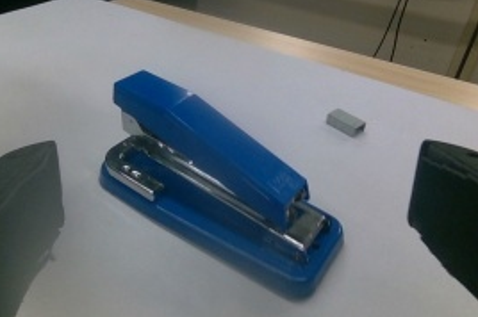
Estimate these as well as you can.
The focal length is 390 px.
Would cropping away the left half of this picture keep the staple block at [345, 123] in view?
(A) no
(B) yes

B

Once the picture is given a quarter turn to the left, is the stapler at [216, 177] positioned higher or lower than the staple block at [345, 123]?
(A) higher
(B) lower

B

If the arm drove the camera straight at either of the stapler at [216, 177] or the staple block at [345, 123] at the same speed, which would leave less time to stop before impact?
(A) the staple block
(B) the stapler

B

